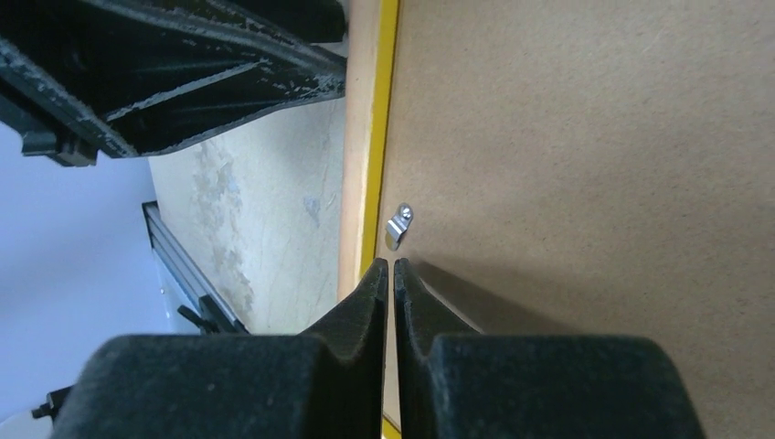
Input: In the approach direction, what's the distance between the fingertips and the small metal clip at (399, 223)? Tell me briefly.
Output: That'd be 18 millimetres.
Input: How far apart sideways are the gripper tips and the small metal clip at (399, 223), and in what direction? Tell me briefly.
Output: It's 4 millimetres to the right.
